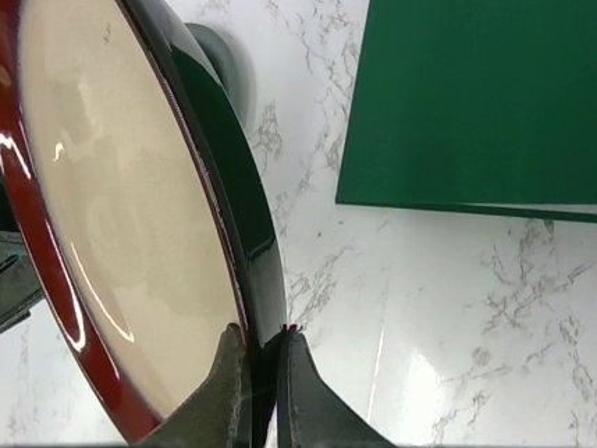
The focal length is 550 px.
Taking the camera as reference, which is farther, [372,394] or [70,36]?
[372,394]

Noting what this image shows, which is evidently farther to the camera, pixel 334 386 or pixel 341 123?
pixel 341 123

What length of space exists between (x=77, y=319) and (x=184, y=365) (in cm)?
8.4

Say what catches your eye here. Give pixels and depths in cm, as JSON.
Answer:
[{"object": "plate", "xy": [113, 212], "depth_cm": 21.4}]

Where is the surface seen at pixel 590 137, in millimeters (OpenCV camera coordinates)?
(175, -51, 336)

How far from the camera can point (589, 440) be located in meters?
0.348

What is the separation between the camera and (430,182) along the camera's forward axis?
1.361 ft

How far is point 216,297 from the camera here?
174 millimetres

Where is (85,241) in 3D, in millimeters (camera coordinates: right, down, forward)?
(-96, 8, 241)

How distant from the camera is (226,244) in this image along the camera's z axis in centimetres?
10.9

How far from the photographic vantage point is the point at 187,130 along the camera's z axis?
106 mm

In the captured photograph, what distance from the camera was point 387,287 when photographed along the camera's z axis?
44.3 centimetres

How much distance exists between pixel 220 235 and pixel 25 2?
0.140 meters

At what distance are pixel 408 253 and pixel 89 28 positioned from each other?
318 mm

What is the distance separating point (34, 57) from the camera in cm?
21.0

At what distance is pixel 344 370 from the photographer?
17.66 inches

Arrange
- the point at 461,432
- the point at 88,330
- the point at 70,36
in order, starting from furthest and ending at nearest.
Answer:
the point at 461,432, the point at 88,330, the point at 70,36

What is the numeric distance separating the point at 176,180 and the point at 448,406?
1.023 ft
